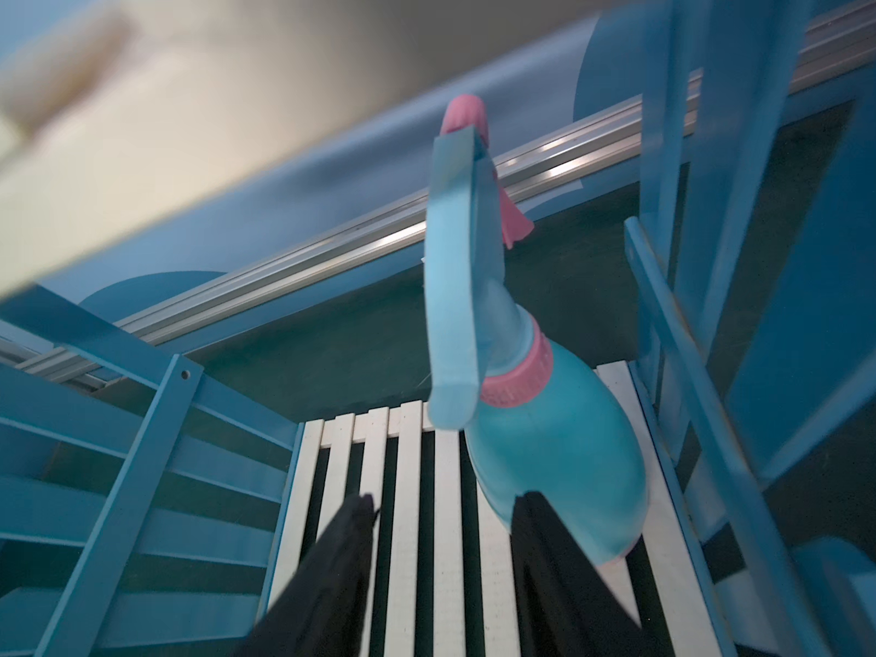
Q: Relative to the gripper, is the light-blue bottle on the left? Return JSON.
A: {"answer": false}
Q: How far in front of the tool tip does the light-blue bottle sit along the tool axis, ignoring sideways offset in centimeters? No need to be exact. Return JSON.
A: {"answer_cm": 4}
